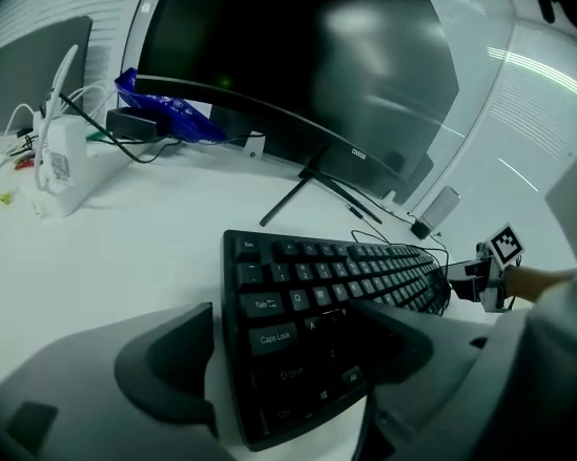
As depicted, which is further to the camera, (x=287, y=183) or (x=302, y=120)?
(x=287, y=183)

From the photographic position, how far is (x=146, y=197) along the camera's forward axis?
0.137 meters

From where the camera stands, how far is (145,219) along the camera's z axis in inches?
4.79

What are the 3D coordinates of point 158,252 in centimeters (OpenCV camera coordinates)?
(-11.0, 1.9, 11.1)

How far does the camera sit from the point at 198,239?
0.138 meters

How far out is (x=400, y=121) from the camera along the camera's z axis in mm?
222

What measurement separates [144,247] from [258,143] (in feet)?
0.920

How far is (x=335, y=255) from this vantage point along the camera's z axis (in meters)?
0.124

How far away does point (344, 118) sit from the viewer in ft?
0.580

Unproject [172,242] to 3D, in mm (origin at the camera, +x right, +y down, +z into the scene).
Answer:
(-104, 11, 124)

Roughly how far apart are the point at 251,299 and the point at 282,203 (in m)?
0.159

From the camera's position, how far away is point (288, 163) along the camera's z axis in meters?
0.365

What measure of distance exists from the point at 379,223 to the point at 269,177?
0.951 ft

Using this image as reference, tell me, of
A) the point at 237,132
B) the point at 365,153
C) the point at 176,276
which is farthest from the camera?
the point at 237,132

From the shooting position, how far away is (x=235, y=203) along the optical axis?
195 mm

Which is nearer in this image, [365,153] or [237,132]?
[365,153]

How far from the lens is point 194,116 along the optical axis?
0.179 metres

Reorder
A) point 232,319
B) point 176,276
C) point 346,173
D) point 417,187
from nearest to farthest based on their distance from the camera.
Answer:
point 232,319 → point 176,276 → point 346,173 → point 417,187

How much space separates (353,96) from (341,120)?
3.7 centimetres

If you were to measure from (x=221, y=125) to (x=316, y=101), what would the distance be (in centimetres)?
20.3

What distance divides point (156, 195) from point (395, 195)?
0.733 metres

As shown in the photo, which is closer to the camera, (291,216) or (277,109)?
(277,109)

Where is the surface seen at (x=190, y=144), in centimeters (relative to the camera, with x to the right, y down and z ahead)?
(-18.6, -16.5, 25.0)
